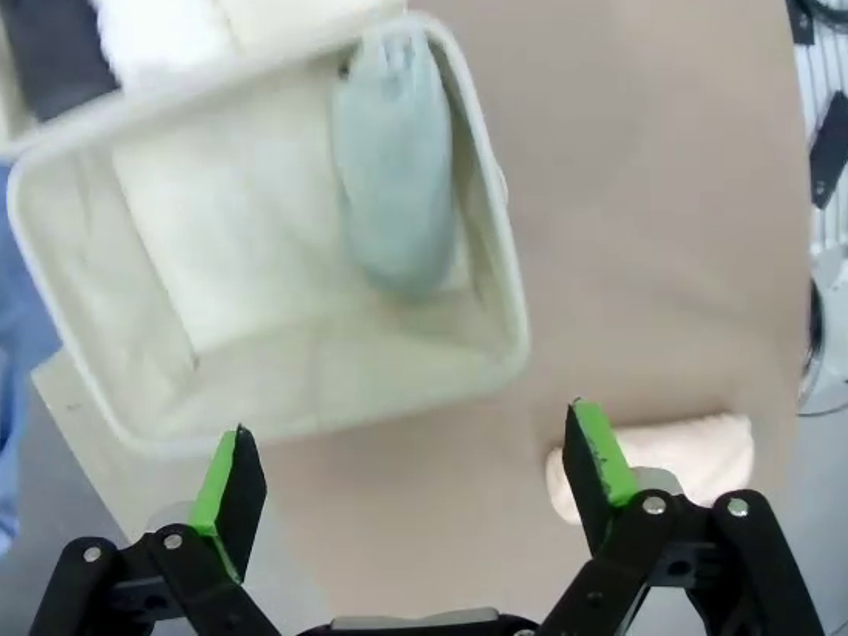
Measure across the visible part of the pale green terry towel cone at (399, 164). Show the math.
Physical size ≈ 6.1 cm
Opposite edges: (337, 166), (450, 163)
Apparent size = √((450 − 337)² + (166 − 163)²) = 113 px
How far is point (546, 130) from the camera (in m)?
0.40
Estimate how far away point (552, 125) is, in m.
0.40
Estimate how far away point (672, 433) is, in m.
0.46
